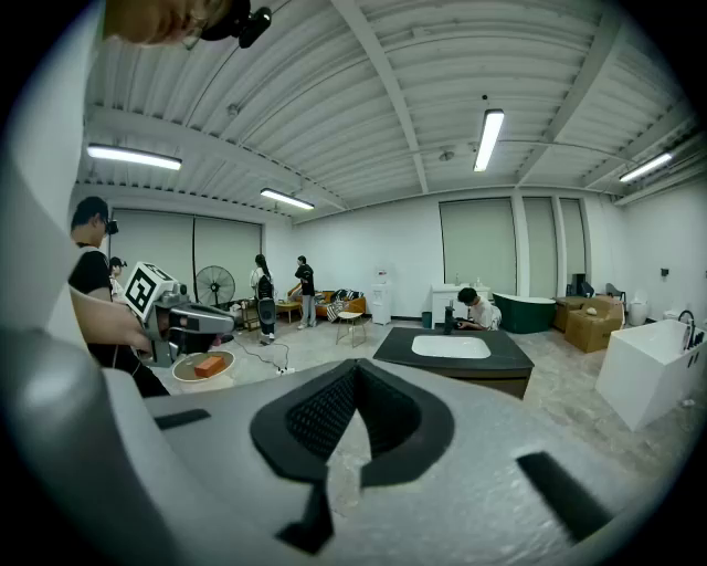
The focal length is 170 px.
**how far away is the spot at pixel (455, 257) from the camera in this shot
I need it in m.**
About 3.217 metres.

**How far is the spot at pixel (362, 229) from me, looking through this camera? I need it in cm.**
About 405.5 centimetres.

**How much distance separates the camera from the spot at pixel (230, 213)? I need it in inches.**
About 132.4 inches.

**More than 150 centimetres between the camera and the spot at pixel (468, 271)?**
Yes.

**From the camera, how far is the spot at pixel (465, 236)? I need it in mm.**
About 3097 millimetres.

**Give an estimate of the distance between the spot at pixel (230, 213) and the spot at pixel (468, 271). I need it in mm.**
About 5589 millimetres.

